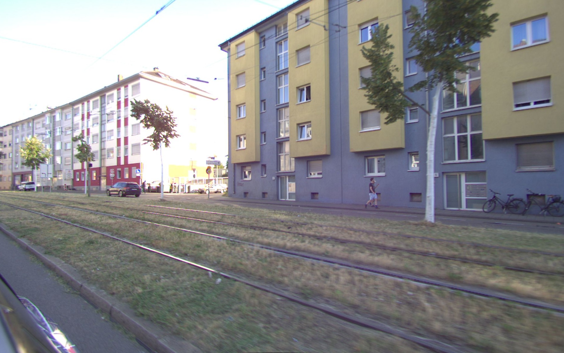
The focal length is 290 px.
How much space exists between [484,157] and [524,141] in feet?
5.72

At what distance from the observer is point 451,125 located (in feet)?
52.8

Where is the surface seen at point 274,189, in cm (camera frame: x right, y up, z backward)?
(-23, -113, -2461)

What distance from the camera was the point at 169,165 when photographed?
1730 inches

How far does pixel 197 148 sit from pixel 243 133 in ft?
78.5

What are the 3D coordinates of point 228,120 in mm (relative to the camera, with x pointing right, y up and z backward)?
(-4842, 5316, -29020)

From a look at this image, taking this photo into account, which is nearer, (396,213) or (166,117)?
(396,213)

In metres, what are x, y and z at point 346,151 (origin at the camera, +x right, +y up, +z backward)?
(4.69, 1.57, -20.11)

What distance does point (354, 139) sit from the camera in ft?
62.5

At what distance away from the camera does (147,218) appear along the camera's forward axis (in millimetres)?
10260

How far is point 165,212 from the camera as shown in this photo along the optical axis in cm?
1252

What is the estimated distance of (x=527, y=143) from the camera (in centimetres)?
1375

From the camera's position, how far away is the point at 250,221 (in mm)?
9555

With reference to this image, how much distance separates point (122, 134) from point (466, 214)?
146 ft

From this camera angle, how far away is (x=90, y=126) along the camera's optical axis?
4989 cm

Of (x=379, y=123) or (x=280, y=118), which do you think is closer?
(x=379, y=123)

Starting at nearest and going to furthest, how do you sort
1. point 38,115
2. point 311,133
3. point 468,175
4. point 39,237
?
point 39,237 < point 468,175 < point 311,133 < point 38,115

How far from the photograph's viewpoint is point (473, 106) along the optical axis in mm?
15404

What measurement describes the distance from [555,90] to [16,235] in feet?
66.2

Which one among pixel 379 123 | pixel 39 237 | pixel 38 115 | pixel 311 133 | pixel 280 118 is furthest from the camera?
pixel 38 115

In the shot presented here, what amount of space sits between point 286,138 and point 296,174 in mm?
2998

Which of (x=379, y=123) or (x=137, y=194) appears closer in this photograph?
(x=379, y=123)

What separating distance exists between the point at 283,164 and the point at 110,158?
34.2 metres
